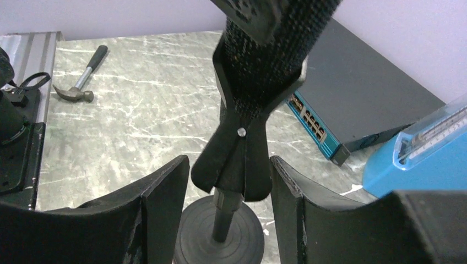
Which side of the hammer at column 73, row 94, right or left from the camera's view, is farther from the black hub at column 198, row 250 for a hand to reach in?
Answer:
left
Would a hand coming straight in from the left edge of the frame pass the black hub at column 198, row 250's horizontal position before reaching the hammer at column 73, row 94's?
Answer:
no
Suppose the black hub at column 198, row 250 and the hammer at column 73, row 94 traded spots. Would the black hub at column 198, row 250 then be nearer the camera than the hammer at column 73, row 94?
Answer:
no
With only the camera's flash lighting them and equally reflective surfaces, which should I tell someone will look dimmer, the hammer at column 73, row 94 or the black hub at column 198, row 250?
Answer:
the hammer
